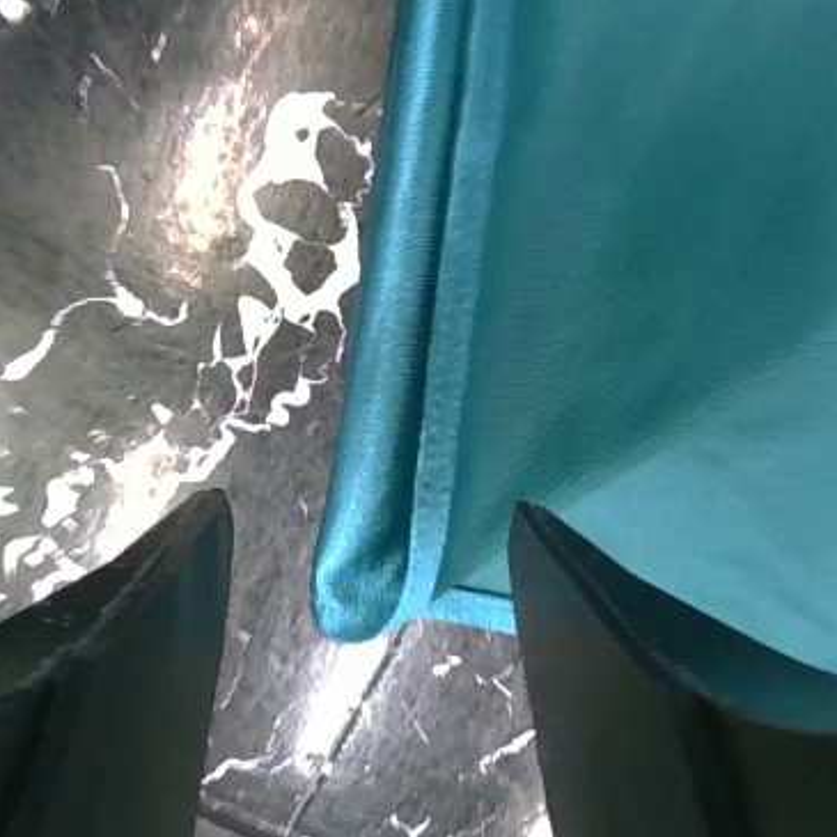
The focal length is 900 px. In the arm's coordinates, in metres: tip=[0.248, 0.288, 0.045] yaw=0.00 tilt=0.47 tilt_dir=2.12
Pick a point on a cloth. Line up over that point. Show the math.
Cloth: at (732, 260)
Where the gripper would land: (391, 460)
Offset right in the image ~ 0.055 m
Offset up in the image ~ 0.040 m
Image right, in the arm's axes = (cos(yaw), sin(yaw)) = (cos(0.00), sin(0.00)) = (1.000, 0.000)
Image up, in the arm's axes = (-sin(yaw), cos(yaw)) = (0.000, 1.000)
Move = offset right * image right + offset up * image up = 0.055 * (1.000, 0.000) + 0.040 * (0.000, 1.000) = (0.055, 0.040) m
New position = tip + move = (0.248, 0.288) + (0.055, 0.040) = (0.303, 0.328) m
Length of the move = sqrt(0.055**2 + 0.040**2) = 0.068 m
Lined up to begin with (within 0.02 m)? 0.068 >= 0.02, so no
